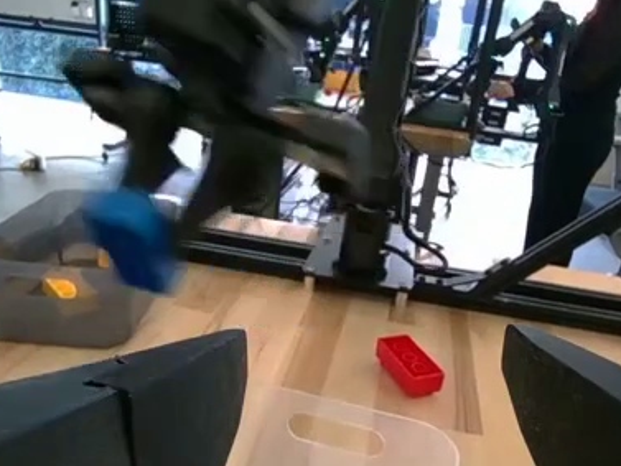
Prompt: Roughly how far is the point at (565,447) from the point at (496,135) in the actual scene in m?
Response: 2.041

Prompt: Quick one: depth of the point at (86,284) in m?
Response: 0.448

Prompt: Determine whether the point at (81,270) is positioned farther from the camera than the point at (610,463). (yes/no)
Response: yes

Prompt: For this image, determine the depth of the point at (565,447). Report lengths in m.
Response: 0.081

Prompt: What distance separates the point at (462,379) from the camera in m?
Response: 0.481

